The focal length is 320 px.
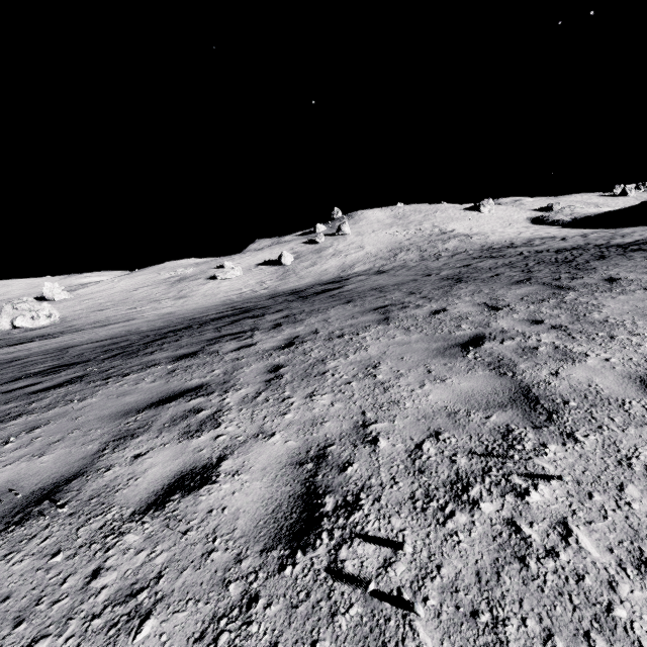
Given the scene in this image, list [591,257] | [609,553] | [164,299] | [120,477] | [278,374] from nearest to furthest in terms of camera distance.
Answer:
[609,553], [120,477], [278,374], [591,257], [164,299]

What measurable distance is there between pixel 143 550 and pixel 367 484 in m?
1.43

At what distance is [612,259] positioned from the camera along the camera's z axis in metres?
10.2

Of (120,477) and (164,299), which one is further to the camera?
(164,299)

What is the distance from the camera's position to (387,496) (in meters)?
2.07

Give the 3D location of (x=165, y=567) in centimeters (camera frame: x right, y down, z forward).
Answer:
(-88, 136, 181)

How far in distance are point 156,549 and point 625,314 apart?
6.33 meters

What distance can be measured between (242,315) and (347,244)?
4572 cm

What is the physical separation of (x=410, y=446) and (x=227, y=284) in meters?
43.9

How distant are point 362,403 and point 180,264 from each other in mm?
66089

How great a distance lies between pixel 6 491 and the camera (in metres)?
2.65

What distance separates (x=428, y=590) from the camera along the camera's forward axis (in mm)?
1499

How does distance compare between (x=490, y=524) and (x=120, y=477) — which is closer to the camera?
(x=490, y=524)

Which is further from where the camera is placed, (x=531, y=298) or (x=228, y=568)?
(x=531, y=298)

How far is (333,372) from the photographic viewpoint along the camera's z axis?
13.8 feet

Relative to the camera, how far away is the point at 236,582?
1.67 m

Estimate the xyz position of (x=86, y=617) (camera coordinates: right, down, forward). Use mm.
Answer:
(-1171, 1451, 1599)

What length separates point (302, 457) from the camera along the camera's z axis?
259 cm

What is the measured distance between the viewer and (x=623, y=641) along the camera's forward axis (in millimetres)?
1230

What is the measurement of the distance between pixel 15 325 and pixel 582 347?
4064cm

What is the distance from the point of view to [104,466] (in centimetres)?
282

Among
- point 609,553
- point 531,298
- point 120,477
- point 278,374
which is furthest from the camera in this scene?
point 531,298

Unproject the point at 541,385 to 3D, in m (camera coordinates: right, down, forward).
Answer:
(2.12, 0.60, 3.15)
